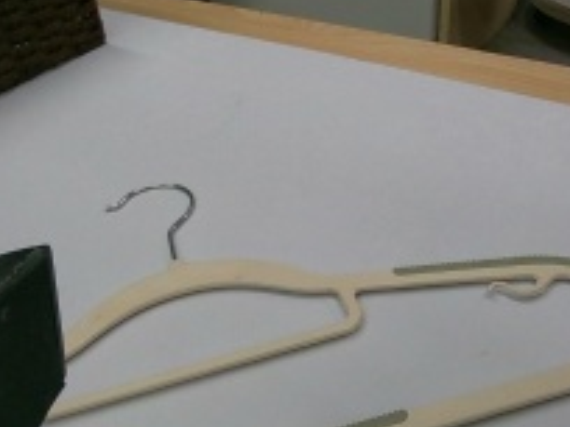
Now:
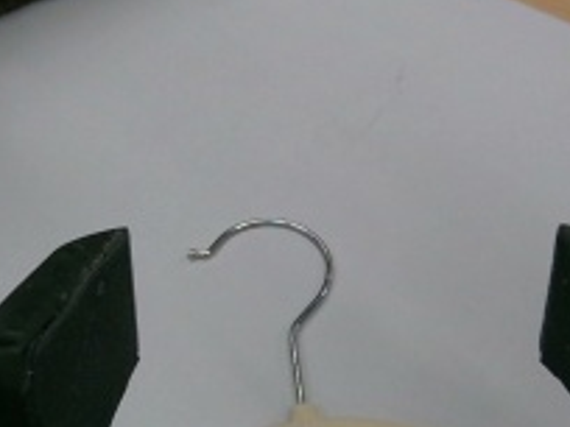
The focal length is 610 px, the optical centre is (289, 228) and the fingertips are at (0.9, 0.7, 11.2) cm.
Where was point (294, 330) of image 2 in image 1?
[170, 233]
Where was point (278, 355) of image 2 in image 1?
[161, 245]
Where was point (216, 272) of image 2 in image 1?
[122, 215]
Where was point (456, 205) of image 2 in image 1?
[273, 160]
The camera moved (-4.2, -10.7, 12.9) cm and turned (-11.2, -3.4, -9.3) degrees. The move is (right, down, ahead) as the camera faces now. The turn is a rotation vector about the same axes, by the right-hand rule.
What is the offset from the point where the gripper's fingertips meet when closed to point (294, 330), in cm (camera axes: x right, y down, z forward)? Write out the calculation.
Same point in image 1: (170, 233)
Lens distortion: small
Without the rotation = (170, 233) rotated by (11.2, 3.4, 9.3) degrees = (216, 97)
Disparity in y = 97 - 330 = -233 px
Pixels from centre = 97 - 228 = -131 px
Depth = (focal length · move down - pixels from centre · move ahead) / disparity = (610 · (-10.7) - (-131) · 12.9) / (-233) = (-6527 - (-1689.9)) / (-233) = -4837.1 / (-233) = 20.8 cm
Right of the camera = (x - centre x) · depth / focal length = (294 - 289) · 20.8 / 610 = 0.2 cm
Down from the camera = (y - centre y) · depth / focal length = (330 - 228) · 20.8 / 610 = 3.5 cm
From the fingertips = (right, down, depth) - fingertips = (0.2, 3.5, 20.8) - (0.9, 0.7, 11.2) = (-0.7, 2.8, 9.6) cm
Is that point where the fingertips would close? no
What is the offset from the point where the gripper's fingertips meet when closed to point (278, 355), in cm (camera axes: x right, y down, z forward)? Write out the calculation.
Same point in image 1: (161, 245)
Lens distortion: small
Without the rotation = (161, 245) rotated by (11.2, 3.4, 9.3) degrees = (205, 107)
Disparity in y = 107 - 355 = -248 px
Pixels from centre = 107 - 228 = -121 px
Depth = (focal length · move down - pixels from centre · move ahead) / disparity = (610 · (-10.7) - (-121) · 12.9) / (-248) = (-6527 - (-1560.9)) / (-248) = -4966.1 / (-248) = 20.0 cm
Right of the camera = (x - centre x) · depth / focal length = (278 - 289) · 20.0 / 610 = -0.4 cm
Down from the camera = (y - centre y) · depth / focal length = (355 - 228) · 20.0 / 610 = 4.2 cm
From the fingertips = (right, down, depth) - fingertips = (-0.4, 4.2, 20.0) - (0.9, 0.7, 11.2) = (-1.3, 3.5, 8.8) cm
Is that point where the fingertips would close? no
